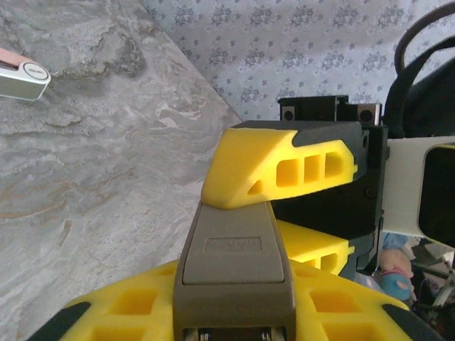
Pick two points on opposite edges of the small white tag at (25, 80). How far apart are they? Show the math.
Real size ≈ 3.5 cm
Edge pixels: (25, 62), (25, 99)
Size in the image = 99 - 62 = 37 px
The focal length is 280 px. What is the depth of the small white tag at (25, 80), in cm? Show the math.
Depth = focal length * real size / size in the image = 280 * 3.5 / 37 = 26.5 cm
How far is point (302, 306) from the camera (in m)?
0.06
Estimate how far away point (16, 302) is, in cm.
19.0
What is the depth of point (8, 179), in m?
0.22
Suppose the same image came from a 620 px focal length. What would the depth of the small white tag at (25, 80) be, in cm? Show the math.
Depth = focal length * real size / size in the image = 620 * 3.5 / 37 = 58.6 cm
